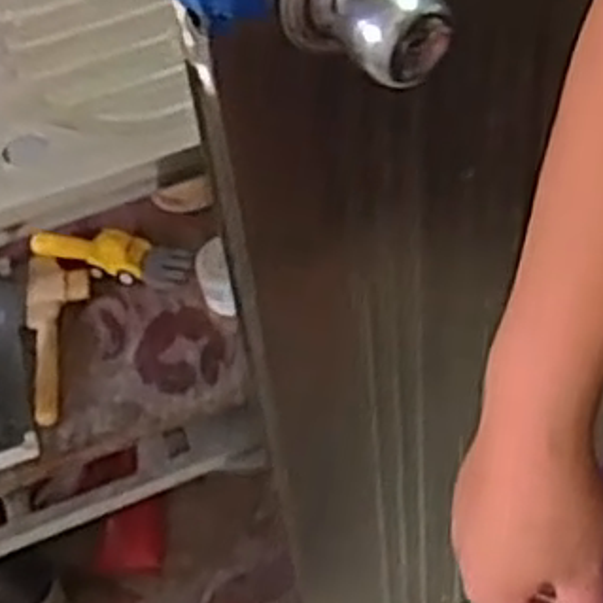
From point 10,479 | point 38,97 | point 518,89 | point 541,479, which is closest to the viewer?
point 541,479

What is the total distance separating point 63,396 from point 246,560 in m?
0.305

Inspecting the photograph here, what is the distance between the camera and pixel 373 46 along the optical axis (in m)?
0.502

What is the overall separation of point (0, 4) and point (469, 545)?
595 millimetres

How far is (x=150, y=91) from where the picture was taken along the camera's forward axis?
2.591 ft

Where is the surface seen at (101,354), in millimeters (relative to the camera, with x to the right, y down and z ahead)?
(-181, 47, 1064)

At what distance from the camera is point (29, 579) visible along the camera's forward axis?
3.672 feet

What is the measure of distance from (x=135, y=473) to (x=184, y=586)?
0.232 meters

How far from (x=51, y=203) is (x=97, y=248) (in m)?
0.376

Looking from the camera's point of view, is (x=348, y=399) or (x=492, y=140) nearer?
(x=492, y=140)

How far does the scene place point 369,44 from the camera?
0.502 metres

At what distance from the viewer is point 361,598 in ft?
3.881

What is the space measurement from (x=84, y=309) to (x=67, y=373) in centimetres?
7.5

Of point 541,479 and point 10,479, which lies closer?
point 541,479

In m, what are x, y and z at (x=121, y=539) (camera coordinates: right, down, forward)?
(-0.179, 0.238, 1.194)

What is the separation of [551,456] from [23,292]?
737 mm

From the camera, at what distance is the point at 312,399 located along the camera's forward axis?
1.165m

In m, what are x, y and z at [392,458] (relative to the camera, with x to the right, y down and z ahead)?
(0.074, 0.126, 0.942)

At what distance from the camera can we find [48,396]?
102.3cm

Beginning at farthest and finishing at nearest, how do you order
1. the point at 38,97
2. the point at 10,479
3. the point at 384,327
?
the point at 10,479 → the point at 384,327 → the point at 38,97

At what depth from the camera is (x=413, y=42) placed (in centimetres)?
49.9

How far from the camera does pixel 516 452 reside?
0.476 meters

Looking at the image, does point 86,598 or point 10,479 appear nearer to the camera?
point 10,479
